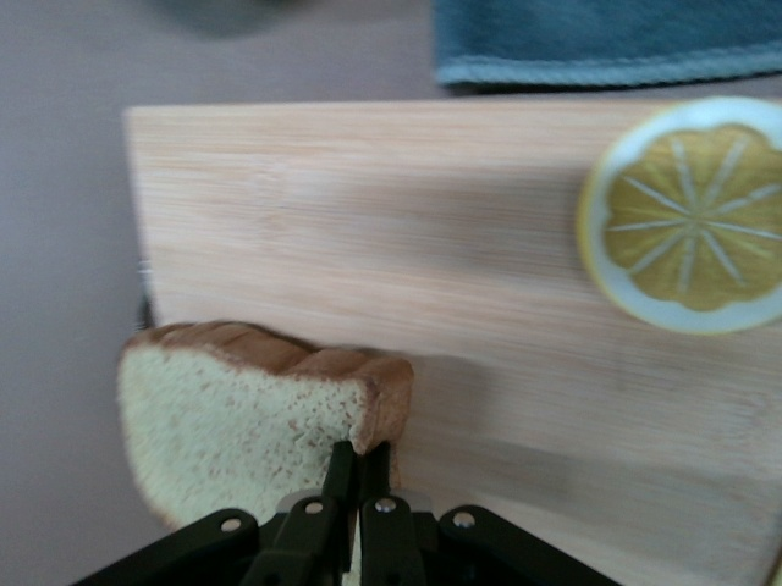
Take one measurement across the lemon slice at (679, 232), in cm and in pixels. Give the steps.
Actual size ≈ 5.8 cm
Opposite edges: (679, 104), (679, 331)
Apparent size = 331 − 104 = 227 px
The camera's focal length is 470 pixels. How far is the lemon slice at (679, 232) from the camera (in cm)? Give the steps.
Distance from the camera = focal length × actual size ÷ apparent size = 470 × 5.8 ÷ 227 = 12.0 cm
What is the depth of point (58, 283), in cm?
25.4
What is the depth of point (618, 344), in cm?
13.7
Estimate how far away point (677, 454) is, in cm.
13.9
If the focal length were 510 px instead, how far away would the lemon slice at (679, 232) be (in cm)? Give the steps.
Distance from the camera = focal length × actual size ÷ apparent size = 510 × 5.8 ÷ 227 = 13.0 cm
